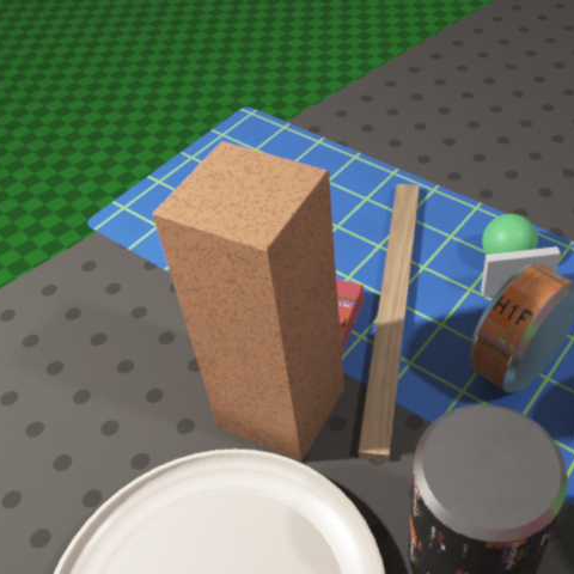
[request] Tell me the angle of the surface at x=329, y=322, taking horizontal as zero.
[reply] 90°
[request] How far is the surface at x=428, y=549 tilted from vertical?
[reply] 0°
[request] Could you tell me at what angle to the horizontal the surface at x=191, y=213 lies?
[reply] 0°
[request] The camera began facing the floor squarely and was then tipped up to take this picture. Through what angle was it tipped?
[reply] 43°
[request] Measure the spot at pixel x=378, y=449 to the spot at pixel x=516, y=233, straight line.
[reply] 20.1 centimeters
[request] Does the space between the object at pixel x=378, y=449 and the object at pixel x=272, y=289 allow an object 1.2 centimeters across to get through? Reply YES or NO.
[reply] YES
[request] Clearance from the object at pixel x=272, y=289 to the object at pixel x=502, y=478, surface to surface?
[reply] 8.4 centimeters
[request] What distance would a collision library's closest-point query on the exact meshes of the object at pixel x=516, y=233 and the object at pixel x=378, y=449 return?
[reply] 5.7 centimeters
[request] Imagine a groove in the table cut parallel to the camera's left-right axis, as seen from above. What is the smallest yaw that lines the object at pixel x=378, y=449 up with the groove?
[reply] 79°
